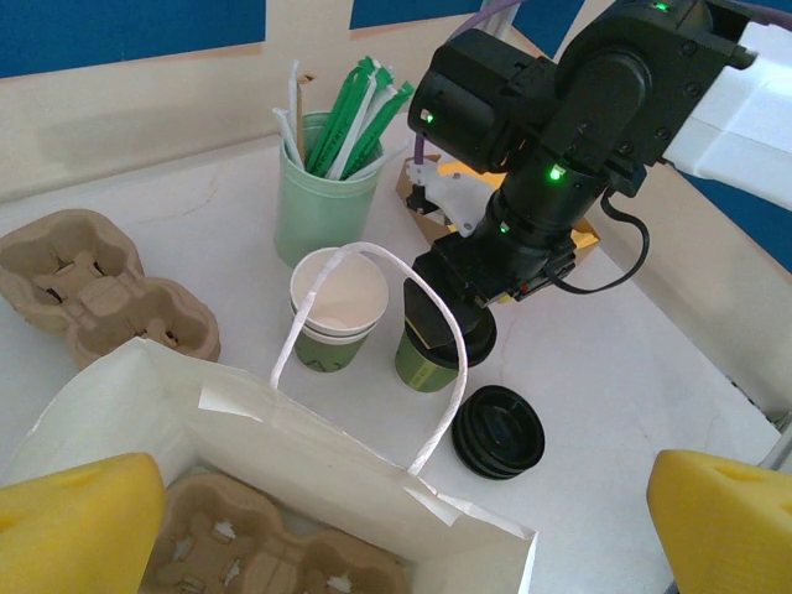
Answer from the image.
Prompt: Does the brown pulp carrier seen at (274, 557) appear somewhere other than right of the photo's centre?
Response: Yes

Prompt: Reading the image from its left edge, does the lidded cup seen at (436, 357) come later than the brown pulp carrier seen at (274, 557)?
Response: Yes

